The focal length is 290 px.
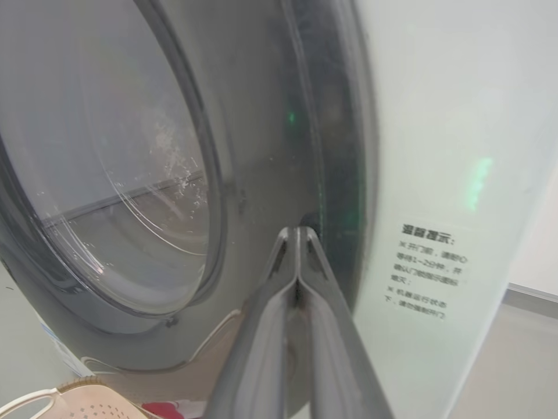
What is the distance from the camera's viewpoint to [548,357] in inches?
22.86

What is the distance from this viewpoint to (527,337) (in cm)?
63.8

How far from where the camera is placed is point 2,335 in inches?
24.34

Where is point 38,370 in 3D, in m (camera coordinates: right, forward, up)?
(-0.486, 0.535, -0.323)

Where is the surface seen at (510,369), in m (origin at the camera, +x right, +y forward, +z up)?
(0.497, 0.557, -0.342)

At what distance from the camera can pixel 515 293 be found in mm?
781

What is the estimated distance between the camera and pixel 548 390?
0.507 metres

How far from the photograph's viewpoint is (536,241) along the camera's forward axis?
0.657 m

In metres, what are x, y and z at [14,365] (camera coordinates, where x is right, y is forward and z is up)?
(-0.547, 0.547, -0.320)

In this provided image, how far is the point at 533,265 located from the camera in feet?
2.229

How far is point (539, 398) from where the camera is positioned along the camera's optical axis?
49.2 cm

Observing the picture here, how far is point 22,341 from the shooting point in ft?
1.979
